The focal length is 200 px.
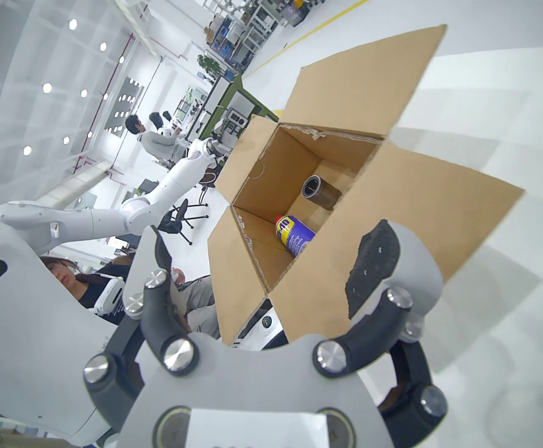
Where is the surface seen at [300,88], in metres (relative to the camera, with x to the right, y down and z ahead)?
(0.076, -0.270, 0.418)

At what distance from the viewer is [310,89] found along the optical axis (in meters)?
0.38

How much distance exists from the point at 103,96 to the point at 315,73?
760.5 cm

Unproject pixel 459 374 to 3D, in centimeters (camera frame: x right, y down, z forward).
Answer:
(21.9, 17.6, 19.7)

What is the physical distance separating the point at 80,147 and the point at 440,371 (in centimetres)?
772.6

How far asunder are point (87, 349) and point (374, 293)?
0.50m

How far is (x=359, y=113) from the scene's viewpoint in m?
0.25

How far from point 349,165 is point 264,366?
0.42m

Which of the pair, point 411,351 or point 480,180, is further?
point 480,180

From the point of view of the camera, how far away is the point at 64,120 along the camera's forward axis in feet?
15.15

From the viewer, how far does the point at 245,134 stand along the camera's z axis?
558 millimetres

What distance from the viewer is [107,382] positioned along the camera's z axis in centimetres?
5.7

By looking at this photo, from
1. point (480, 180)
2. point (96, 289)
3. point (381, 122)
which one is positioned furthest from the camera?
point (96, 289)

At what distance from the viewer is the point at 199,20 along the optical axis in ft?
14.85

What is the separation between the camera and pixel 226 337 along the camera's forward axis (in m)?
0.31

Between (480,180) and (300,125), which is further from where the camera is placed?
(300,125)

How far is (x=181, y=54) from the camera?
18.141ft

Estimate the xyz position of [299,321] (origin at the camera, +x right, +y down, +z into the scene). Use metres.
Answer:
(0.038, 0.114, 0.216)

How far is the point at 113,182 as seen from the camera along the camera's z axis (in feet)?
18.25

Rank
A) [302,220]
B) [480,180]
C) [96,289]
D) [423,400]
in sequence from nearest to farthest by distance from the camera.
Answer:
[423,400], [480,180], [302,220], [96,289]

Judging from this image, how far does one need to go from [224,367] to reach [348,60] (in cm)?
39.9

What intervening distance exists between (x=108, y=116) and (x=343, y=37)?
251.85 inches

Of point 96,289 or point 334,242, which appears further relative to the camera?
point 96,289
